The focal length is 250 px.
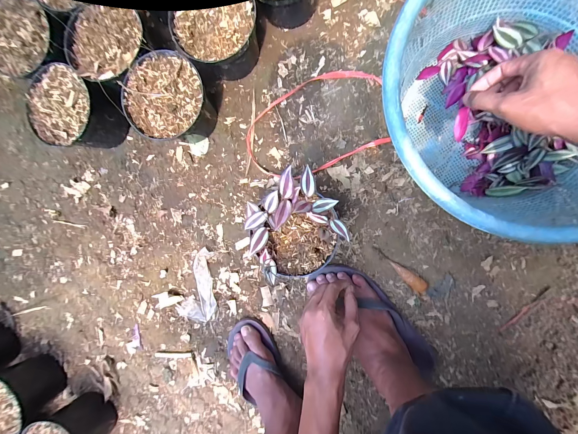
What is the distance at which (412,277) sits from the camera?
0.458 m

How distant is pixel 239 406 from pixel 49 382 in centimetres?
46.2

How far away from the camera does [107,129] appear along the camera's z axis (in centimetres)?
50.7

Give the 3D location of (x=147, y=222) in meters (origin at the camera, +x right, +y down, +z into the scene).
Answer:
(-0.319, 0.012, 0.559)

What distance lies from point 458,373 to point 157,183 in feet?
2.342

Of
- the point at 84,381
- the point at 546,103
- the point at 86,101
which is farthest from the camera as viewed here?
the point at 84,381

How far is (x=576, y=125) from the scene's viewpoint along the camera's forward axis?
24.6 cm

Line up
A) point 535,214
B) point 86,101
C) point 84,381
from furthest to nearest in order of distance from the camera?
point 84,381 > point 86,101 > point 535,214

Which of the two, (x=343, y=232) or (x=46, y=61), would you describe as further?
(x=46, y=61)

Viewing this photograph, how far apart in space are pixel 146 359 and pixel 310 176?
22.92 inches

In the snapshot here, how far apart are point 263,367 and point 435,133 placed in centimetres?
55.2

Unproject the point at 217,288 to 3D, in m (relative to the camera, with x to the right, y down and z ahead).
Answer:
(-0.157, 0.158, 0.545)

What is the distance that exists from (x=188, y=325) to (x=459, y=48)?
0.765 metres

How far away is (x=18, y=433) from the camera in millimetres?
527

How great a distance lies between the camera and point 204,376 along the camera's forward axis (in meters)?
0.558

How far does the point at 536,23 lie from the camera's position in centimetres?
37.3

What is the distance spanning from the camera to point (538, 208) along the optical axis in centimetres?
35.0

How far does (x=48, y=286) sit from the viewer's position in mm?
610

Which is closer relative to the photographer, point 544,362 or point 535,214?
point 535,214

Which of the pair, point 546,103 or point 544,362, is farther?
point 544,362

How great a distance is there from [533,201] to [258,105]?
19.47 inches

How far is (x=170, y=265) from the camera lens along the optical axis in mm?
563

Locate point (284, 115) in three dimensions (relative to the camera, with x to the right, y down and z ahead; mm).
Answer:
(-9, -207, 505)
